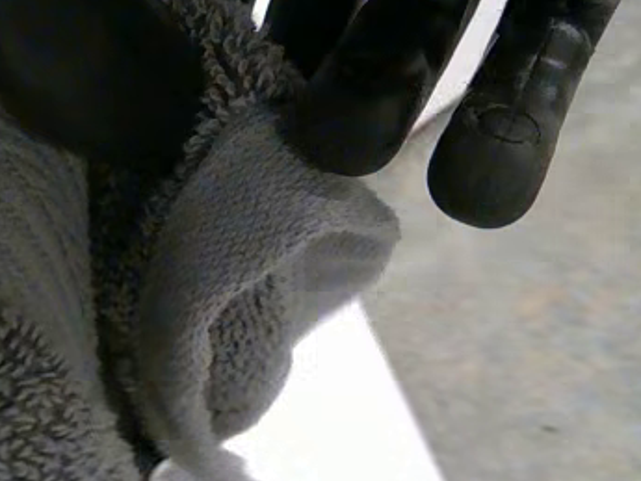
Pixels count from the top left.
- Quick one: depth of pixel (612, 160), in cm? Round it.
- About 71 centimeters.
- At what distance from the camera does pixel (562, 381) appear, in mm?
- About 637 millimeters.
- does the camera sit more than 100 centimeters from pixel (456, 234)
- Nope.
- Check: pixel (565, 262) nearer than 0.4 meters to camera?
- Nope.
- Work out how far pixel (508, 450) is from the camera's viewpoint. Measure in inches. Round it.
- About 25 inches.
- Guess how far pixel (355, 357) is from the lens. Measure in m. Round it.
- About 0.65 meters.
